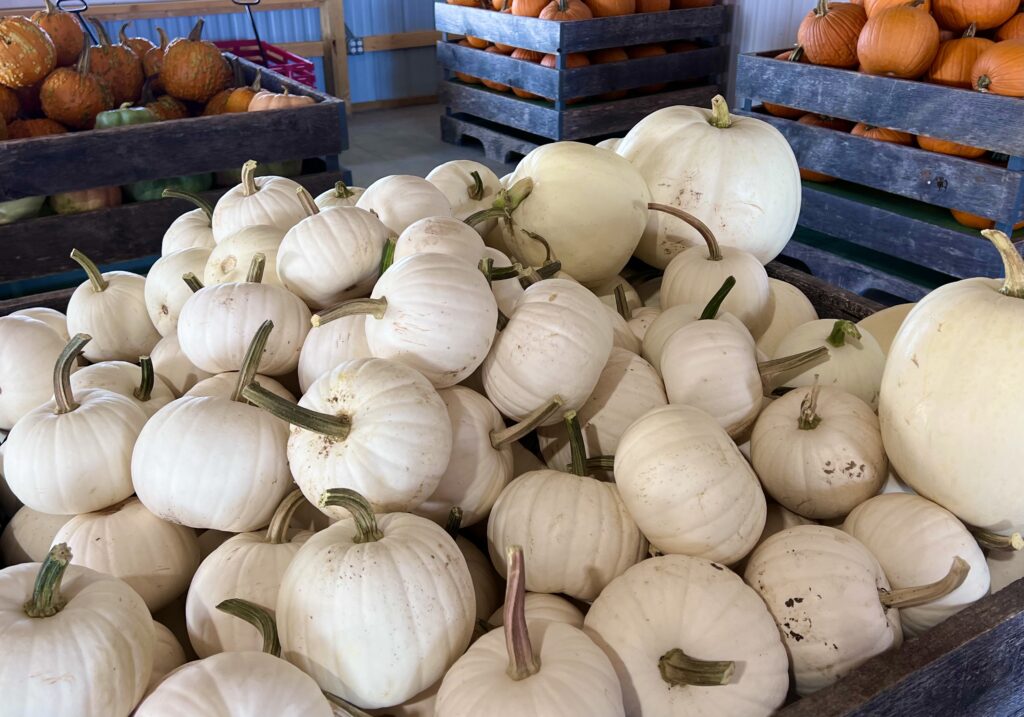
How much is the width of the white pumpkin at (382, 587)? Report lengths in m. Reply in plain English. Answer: The white pumpkin at (382, 587) is roughly 0.190 m across.
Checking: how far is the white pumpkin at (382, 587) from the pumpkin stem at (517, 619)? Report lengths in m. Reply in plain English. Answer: The vector from the white pumpkin at (382, 587) to the pumpkin stem at (517, 619) has a length of 0.137 m.
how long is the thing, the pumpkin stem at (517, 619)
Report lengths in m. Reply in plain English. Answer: The actual length of the pumpkin stem at (517, 619) is close to 0.128 m.
